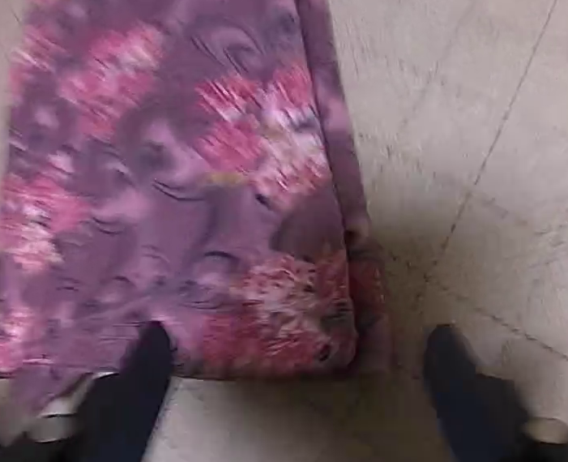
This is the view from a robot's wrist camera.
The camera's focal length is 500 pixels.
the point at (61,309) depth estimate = 21.5 cm
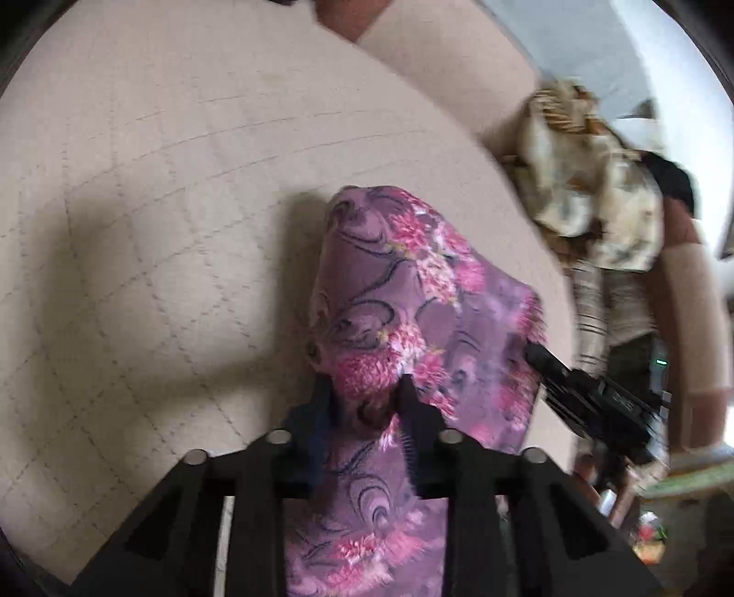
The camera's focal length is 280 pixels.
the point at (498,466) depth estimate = 6.2 cm
